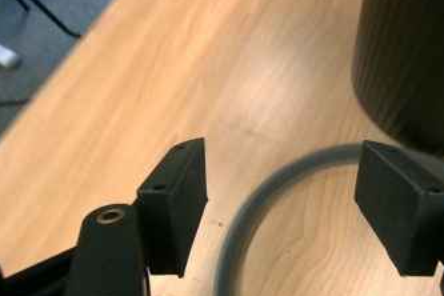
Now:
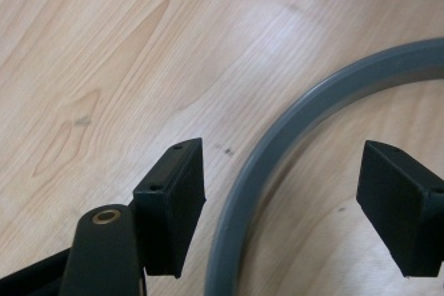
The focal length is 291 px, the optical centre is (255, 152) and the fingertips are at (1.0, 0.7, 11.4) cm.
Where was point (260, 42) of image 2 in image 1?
[232, 155]
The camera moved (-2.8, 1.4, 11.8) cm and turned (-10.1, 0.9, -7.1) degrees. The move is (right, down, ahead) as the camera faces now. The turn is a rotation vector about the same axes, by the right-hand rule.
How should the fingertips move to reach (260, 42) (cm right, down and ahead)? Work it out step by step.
Match in image 1: (232, 155)
Lens distortion: small
Corrected for the turn = (232, 155) rotated by (10.1, -0.9, 7.1) degrees = (230, 100)
Shift in y = 100 - 42 = 58 px
Pixels from centre = 100 - 152 = -52 px
Depth = (focal length · move down - pixels from centre · move ahead) / shift = (291 · 1.4 - (-52) · 11.8) / 58 = (407.4 - (-613.6)) / 58 = 1021 / 58 = 17.6 cm
Right of the camera = (x - centre x) · depth / focal length = (260 - 255) · 17.6 / 291 = 0.3 cm
Down from the camera = (y - centre y) · depth / focal length = (42 - 152) · 17.6 / 291 = -6.7 cm
Offset = (right, down, depth) - fingertips = (0.3, -6.7, 17.6) - (1.0, 0.7, 11.4) = (-0.7, -7.4, 6.2) cm
Between the fingers? no
